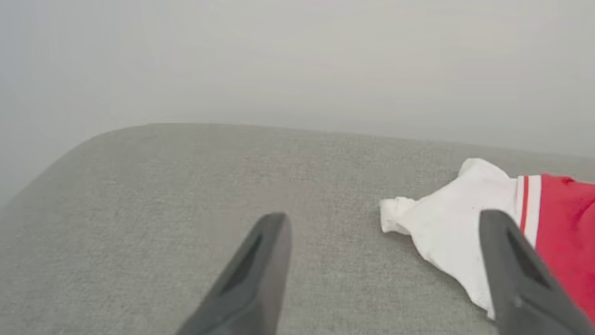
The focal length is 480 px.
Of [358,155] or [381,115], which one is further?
[381,115]

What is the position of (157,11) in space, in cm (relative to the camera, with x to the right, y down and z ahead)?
(-15.6, -17.9, 57.4)

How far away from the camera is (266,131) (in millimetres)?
488

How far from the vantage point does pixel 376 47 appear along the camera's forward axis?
0.56 m

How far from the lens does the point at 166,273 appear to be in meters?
0.32

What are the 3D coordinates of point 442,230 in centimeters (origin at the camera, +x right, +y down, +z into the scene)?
(9.6, 4.2, 30.4)

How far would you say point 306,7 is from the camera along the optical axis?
1.788ft

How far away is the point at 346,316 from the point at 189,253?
0.12 meters

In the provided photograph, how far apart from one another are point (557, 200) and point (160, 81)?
1.587 ft

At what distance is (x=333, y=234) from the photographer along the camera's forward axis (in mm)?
337

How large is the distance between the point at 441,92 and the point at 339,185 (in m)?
0.26

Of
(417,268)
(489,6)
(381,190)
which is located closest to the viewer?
(417,268)

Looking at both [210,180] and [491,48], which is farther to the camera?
[491,48]

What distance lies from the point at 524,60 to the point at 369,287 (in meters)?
0.40

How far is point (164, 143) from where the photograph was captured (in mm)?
477

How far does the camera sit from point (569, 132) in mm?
579

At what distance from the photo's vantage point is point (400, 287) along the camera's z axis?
28.9 centimetres

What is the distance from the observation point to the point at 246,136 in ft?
1.58

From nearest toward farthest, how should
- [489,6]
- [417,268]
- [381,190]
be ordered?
[417,268] → [381,190] → [489,6]

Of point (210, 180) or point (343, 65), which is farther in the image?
point (343, 65)

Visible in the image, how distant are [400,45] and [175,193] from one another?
31.1cm

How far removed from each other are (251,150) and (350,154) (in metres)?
0.09

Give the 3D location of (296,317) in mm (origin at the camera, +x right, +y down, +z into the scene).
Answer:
(1, 85, 280)
